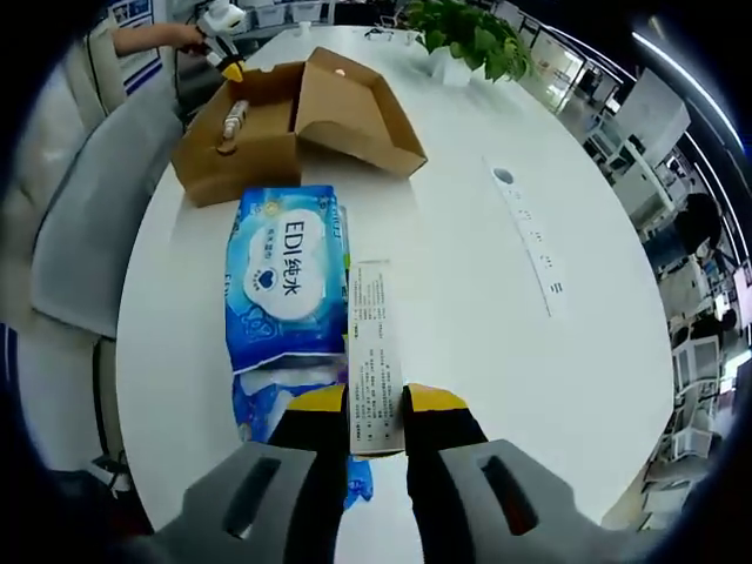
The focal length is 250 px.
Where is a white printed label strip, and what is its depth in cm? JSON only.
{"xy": [377, 434], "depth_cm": 9.8}
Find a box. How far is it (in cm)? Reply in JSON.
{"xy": [348, 112], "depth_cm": 30.8}
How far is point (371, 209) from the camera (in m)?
0.290
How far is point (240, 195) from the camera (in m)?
0.266
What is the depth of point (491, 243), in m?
0.295
